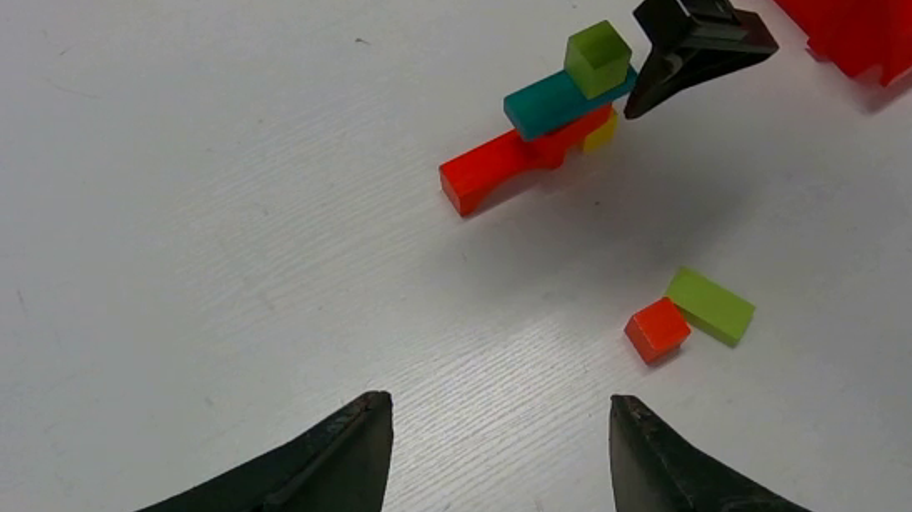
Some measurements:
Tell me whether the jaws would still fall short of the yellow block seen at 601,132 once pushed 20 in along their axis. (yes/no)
no

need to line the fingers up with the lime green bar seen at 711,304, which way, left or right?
right

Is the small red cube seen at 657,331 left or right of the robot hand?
right

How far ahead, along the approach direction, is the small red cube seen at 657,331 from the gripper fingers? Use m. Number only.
0.149

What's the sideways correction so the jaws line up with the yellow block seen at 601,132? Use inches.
right by 2.1

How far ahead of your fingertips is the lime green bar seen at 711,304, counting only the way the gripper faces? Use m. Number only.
0.174

